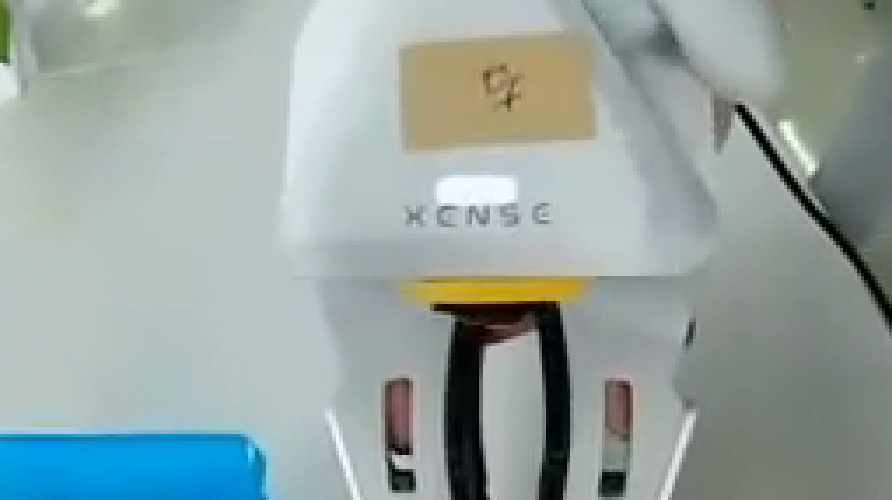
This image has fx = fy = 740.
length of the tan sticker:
2.4 cm
